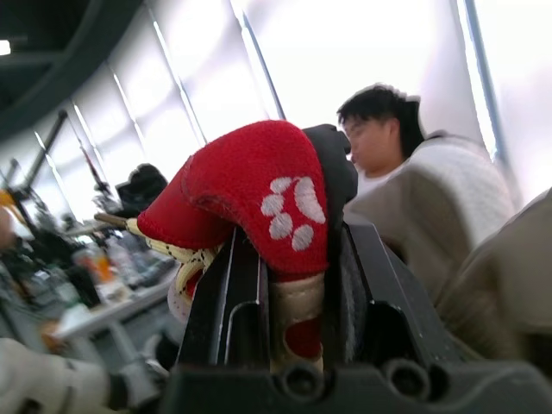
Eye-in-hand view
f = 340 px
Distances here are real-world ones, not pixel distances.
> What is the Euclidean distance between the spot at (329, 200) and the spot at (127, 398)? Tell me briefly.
My estimate is 0.387 m.
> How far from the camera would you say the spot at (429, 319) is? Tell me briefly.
Looks like 0.061 m.
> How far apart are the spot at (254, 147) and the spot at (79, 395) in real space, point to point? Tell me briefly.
approx 0.367 m
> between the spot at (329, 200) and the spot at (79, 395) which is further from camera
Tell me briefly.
The more distant is the spot at (79, 395).
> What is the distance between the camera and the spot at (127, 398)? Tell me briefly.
Looks like 0.357 m.
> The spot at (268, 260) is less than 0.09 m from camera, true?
Yes.
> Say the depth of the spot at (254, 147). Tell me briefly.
Looks like 0.071 m.
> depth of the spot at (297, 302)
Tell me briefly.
Its depth is about 0.072 m.
